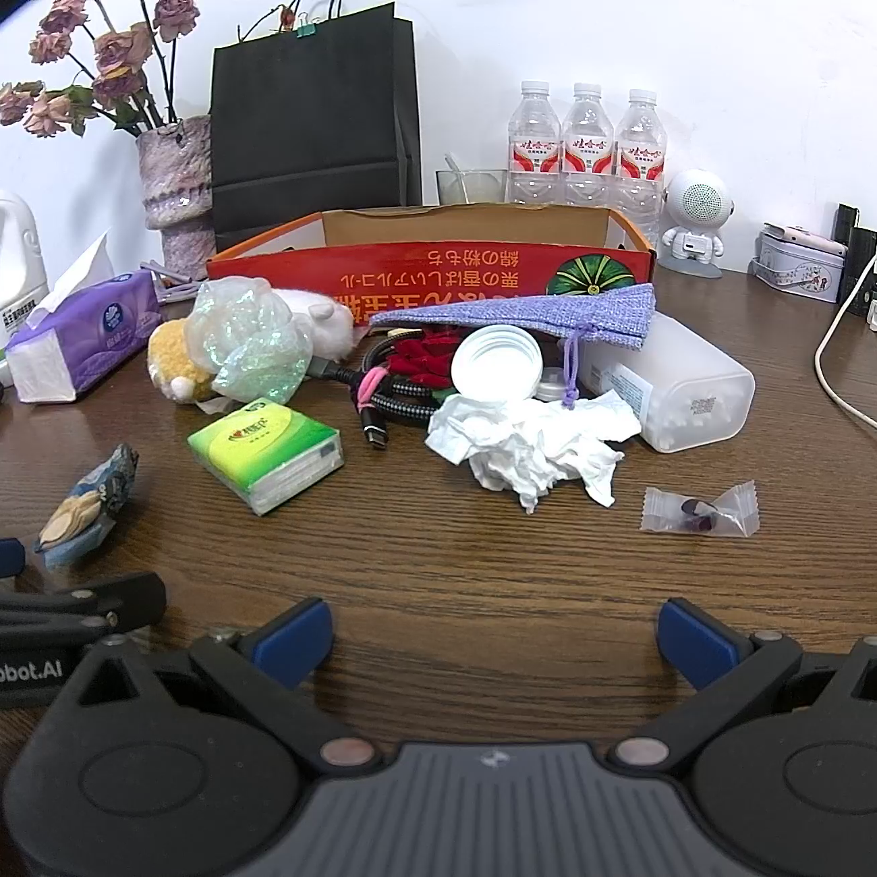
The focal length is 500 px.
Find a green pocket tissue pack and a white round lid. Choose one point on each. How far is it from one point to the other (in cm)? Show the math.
Green pocket tissue pack: at (268, 452), depth ≈ 19.7 cm
White round lid: at (495, 364), depth ≈ 22.4 cm
Offset across the image ≈ 10.4 cm
Depth offset = 22.4 − 19.7 = 2.7 cm
Total distance = √(offset across the image² + depth offset²) = √(10.4² + 2.7²) = 10.7 cm
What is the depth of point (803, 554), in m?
0.18
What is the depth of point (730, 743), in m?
0.05
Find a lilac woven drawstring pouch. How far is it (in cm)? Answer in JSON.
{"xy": [529, 309], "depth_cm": 23.3}
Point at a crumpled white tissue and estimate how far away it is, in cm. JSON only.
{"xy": [529, 445], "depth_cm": 18.4}
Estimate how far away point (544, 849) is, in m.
0.04
